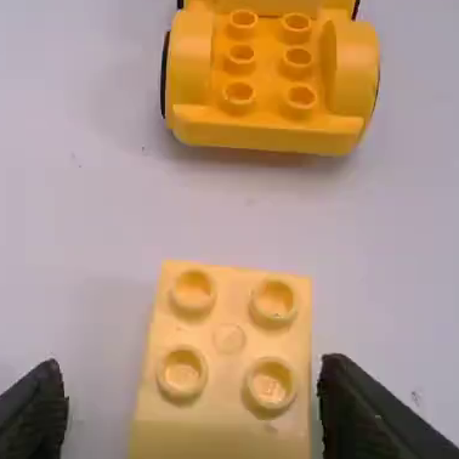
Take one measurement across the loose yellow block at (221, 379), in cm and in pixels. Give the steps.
Real size ≈ 3.1 cm
Endpoints: (140, 379), (311, 379)
Apparent size = 311 − 140 = 171 px
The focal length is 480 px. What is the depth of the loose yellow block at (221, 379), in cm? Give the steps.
Distance = focal length × real size / apparent size = 480 × 3.1 / 171 = 8.7 cm
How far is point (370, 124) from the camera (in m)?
0.153
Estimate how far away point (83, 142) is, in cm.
14.8
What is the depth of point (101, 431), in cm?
10.3
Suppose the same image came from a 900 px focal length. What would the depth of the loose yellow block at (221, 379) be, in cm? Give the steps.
Distance = focal length × real size / apparent size = 900 × 3.1 / 171 = 16.3 cm
